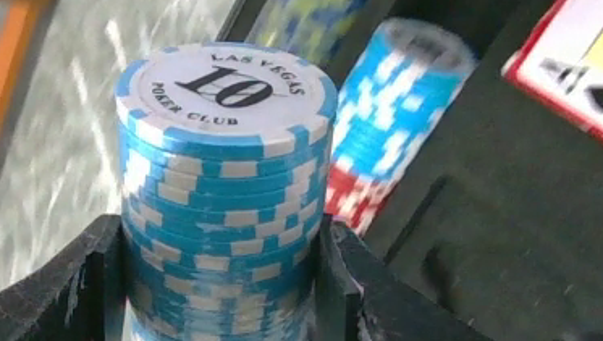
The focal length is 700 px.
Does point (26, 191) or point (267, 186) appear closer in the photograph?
point (267, 186)

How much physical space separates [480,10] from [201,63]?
6.74 inches

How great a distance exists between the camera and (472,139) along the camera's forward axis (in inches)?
10.02

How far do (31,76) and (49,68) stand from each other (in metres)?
0.018

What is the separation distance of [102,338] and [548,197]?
0.169m

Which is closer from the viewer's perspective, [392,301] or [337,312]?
[392,301]

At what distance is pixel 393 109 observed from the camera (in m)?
0.256

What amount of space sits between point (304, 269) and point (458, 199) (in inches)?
5.51

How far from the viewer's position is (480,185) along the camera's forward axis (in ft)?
0.835

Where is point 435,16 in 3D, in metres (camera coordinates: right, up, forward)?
(0.053, 0.062, 0.283)

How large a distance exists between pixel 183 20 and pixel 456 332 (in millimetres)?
333

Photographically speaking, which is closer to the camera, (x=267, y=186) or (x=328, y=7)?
(x=267, y=186)

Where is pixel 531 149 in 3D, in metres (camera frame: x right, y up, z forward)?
(0.078, 0.007, 0.244)

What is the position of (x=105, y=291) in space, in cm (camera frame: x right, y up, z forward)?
(-3.6, -2.2, 12.6)

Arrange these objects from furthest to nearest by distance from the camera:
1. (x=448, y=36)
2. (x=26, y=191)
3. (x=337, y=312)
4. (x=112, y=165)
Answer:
(x=26, y=191)
(x=112, y=165)
(x=448, y=36)
(x=337, y=312)

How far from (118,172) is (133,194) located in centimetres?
31.0

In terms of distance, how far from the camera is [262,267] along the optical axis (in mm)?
128

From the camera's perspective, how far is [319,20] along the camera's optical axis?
0.274 metres

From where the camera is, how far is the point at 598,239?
23.4cm

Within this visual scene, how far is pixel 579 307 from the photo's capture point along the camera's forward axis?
24.2cm

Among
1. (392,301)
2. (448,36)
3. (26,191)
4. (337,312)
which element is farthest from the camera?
(26,191)

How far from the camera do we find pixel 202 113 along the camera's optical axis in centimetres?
11.8

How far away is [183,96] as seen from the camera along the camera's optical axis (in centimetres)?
12.2
